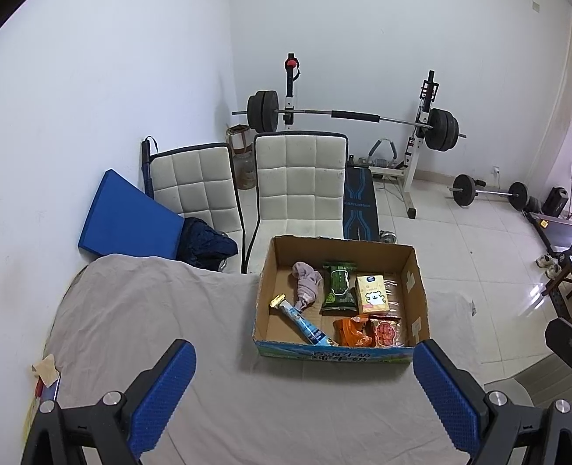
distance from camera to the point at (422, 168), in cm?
217.1 cm

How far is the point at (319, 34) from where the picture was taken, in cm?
154.4 cm

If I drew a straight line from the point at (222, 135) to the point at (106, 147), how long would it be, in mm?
1189 mm

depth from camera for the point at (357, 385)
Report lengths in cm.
45.8 cm

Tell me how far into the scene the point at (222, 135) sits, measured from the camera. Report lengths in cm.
187.1 cm

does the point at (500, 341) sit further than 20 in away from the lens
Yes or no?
Yes

